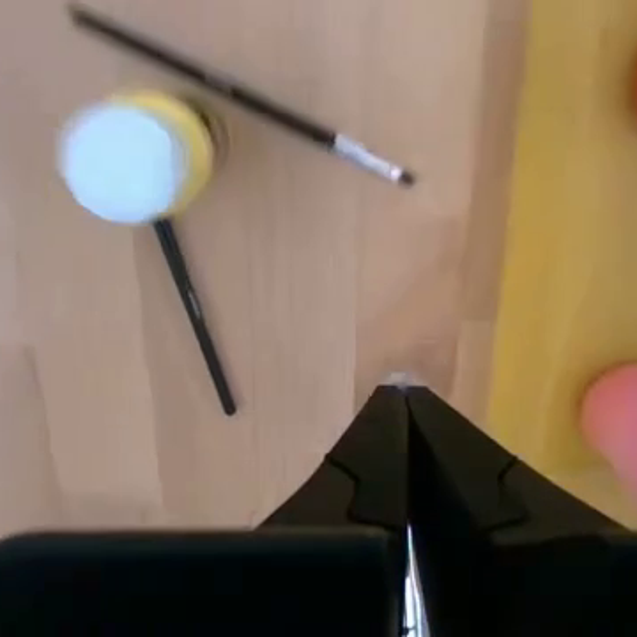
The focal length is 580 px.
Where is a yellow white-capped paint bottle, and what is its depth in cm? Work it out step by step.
Position in the image: (137, 151)
Endpoints: (112, 99), (169, 215)
Size in pixels = √((169 - 112)² + (215 - 99)²) = 129 px
Real size ≈ 2.8 cm
Distance = focal length · real size / size in pixels = 580 · 2.8 / 129 = 12.6 cm
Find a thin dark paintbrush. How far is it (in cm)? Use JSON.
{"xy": [243, 96], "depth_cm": 21.8}
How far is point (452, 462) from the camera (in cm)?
7.4
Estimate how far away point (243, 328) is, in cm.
25.3
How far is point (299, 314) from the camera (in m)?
0.254
